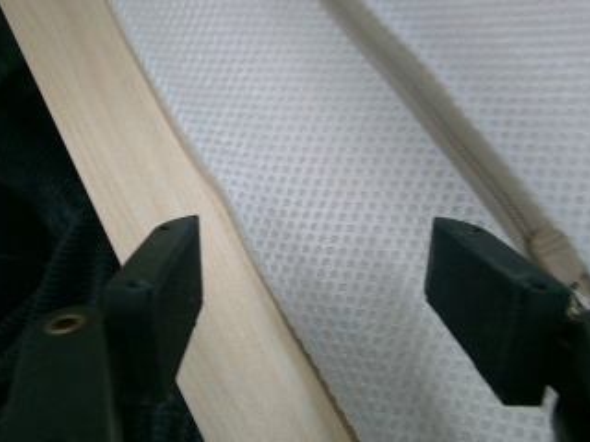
Between the surface at (74, 118) and the surface at (513, 345), which is further from where the shot was taken? The surface at (74, 118)
Are the camera and the surface at (211, 81) separated by more than 40cm? Write 1 for yes and 0 for no. 0
Camera-to-surface at (168, 59) range? 16.5cm
